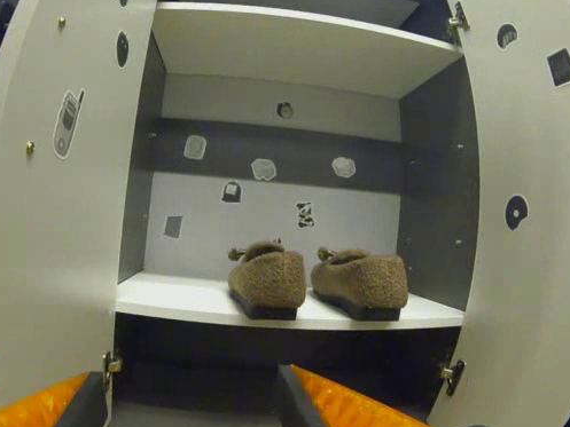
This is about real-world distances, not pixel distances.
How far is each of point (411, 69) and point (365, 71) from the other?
0.314ft

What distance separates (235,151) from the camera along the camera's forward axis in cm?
73.8

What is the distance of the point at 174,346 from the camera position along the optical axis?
65.8 cm

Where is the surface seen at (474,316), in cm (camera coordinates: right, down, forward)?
(30.1, 17.2, 49.1)

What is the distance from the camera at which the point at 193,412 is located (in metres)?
0.480

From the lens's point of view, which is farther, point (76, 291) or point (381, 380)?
point (381, 380)

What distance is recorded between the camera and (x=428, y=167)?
689 mm

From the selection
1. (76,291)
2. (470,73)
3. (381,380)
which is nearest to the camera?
(76,291)

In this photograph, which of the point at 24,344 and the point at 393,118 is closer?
the point at 24,344

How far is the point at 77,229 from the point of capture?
277 millimetres

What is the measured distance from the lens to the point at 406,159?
0.775 metres

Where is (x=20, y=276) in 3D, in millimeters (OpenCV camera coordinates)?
(-162, 47, 182)

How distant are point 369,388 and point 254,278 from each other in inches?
16.59

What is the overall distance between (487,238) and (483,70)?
29.0cm

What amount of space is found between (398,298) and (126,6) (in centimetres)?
51.1

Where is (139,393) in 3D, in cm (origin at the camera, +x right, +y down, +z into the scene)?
(-22.0, 34.3, 50.3)

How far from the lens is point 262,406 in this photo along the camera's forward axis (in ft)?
1.747

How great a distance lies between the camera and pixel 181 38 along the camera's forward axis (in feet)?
1.863

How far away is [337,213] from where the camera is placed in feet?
2.538

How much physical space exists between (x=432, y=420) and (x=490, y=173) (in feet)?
1.494

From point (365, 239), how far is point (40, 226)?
670 mm

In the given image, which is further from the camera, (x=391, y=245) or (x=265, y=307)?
(x=391, y=245)

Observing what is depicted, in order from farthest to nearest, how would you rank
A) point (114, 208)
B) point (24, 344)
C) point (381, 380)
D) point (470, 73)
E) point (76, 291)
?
point (381, 380), point (470, 73), point (114, 208), point (76, 291), point (24, 344)
